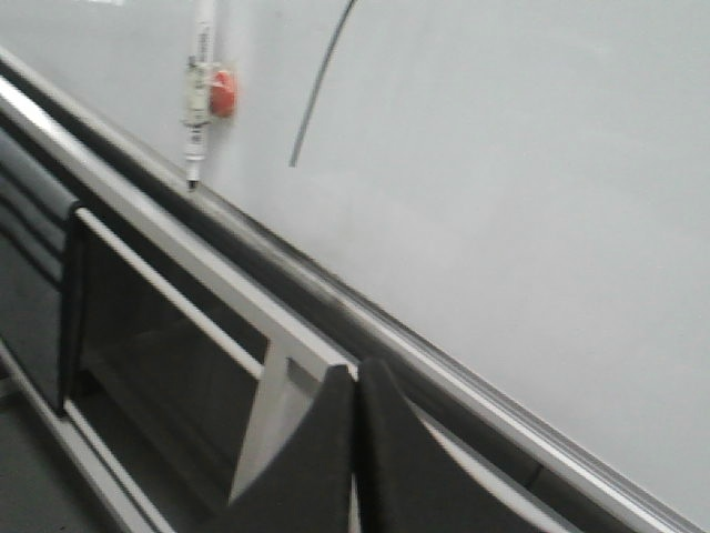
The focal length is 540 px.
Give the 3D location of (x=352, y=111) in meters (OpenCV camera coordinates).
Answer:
(-0.004, -0.081, 0.307)

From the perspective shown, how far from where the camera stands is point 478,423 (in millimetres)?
295

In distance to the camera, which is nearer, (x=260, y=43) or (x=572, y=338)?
(x=572, y=338)

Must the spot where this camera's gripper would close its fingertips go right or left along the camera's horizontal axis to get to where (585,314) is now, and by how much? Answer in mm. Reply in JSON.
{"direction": "right", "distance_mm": 101}

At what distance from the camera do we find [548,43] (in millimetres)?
235

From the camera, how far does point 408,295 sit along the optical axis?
30.8 cm

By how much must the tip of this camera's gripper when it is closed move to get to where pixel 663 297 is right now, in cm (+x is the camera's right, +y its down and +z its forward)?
(12.5, -1.5, 10.8)

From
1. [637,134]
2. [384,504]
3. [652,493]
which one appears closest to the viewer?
[384,504]

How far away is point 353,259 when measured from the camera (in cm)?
32.9

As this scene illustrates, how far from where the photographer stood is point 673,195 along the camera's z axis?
0.22 m

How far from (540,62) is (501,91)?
0.02 meters

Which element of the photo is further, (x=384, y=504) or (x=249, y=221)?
(x=249, y=221)

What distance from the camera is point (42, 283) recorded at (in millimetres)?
638

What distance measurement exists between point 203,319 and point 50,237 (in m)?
0.26

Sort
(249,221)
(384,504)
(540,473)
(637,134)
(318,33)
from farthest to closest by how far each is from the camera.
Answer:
(249,221) > (318,33) > (540,473) > (637,134) > (384,504)

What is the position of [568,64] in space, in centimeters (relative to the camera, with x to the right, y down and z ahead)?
(8.8, -8.0, 23.1)

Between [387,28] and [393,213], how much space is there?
0.316 feet

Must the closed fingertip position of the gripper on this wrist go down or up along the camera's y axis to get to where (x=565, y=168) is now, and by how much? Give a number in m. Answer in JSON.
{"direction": "up", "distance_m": 0.070}

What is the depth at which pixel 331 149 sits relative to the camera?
1.058 ft

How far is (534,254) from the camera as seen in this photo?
0.840 feet

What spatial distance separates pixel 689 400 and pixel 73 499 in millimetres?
1184

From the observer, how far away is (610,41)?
8.64 inches

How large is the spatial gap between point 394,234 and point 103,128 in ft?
1.05

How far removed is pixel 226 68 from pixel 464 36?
179 millimetres

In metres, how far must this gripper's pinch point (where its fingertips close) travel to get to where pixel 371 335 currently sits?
0.21

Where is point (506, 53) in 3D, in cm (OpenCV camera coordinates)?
(6.6, -9.1, 24.7)

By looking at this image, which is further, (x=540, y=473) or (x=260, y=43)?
(x=260, y=43)
